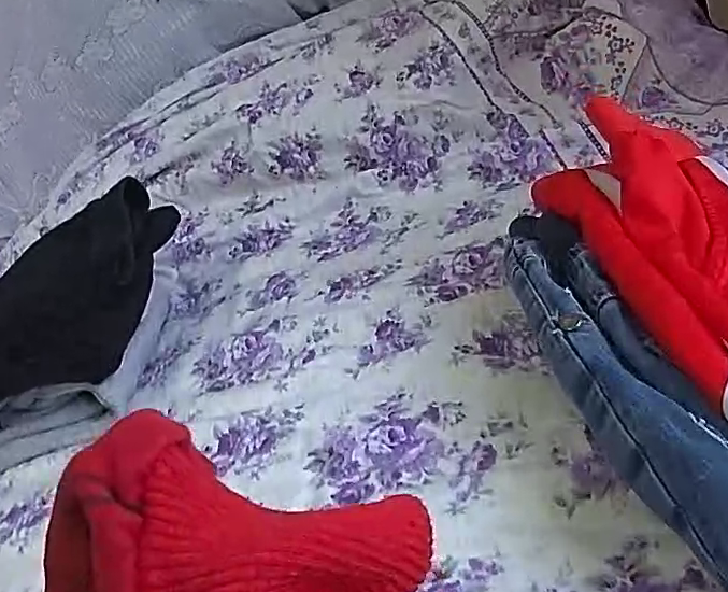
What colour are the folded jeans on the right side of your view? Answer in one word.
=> Blue
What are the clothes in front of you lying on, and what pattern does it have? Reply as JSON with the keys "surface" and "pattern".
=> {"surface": "bedspread", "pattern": "floral"}
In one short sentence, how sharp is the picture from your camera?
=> The picture is a little soft, with fine details smoothed over.
Compared with the red ribbed cuff at (244, 555), is the point at (199, 14) farther from the camera? Answer in JSON.
=> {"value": true}
Depth of the point at (352, 172) minus depth of the point at (559, 193), in meters? Answer in JSON.
=> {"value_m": 0.277}
